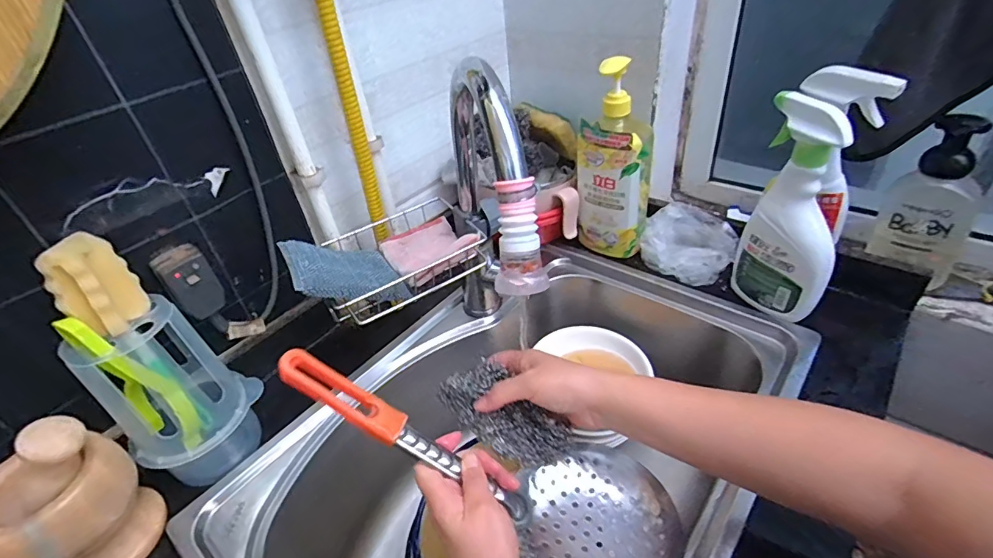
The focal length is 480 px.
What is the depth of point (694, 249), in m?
0.636
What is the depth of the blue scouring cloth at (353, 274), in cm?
48.5
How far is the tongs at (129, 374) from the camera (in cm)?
42.1
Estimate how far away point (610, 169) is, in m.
0.613
